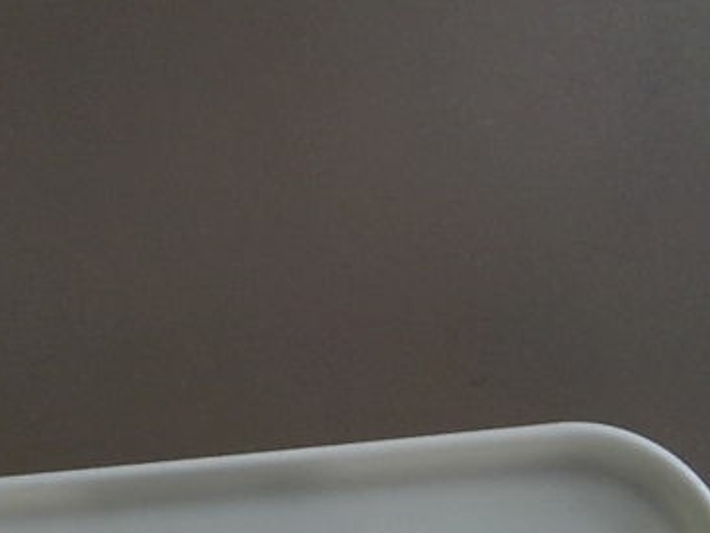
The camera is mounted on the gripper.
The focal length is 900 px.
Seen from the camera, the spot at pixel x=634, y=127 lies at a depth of 23.2 cm.
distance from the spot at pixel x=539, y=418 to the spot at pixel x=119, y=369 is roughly 10.8 cm
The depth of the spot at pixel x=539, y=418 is 21.9 cm.
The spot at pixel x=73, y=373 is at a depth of 23.6 cm.
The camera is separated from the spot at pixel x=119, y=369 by 23.5 cm.
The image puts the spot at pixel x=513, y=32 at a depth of 24.2 cm.
